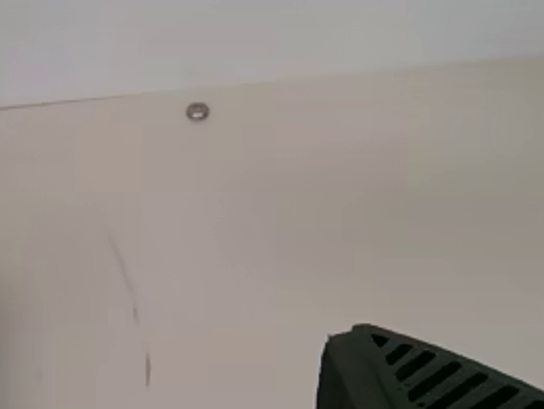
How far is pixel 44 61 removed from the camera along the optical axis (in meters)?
0.499

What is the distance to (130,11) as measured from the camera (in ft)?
1.576

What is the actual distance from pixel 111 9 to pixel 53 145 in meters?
0.095

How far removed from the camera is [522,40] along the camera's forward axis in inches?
21.92

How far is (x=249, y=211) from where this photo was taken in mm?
494

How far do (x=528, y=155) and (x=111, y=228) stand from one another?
0.842ft

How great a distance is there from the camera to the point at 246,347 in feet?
1.461

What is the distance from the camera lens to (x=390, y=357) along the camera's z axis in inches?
4.41

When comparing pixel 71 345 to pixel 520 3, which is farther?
pixel 520 3

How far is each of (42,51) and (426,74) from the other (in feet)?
0.811

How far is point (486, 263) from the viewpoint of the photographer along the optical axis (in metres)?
0.484

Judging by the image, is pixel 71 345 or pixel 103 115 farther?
pixel 103 115

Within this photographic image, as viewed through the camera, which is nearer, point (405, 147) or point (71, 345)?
point (71, 345)

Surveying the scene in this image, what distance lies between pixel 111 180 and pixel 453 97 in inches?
8.84

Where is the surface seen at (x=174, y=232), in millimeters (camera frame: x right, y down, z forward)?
(-59, 17, 483)

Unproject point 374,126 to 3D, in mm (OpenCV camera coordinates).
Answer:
(62, -48, 534)

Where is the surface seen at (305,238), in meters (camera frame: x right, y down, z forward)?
(0.018, 0.021, 0.486)

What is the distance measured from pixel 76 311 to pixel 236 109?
0.172m

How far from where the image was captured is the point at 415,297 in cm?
46.9

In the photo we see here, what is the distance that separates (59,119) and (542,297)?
1.018ft

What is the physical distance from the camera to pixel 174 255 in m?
0.474
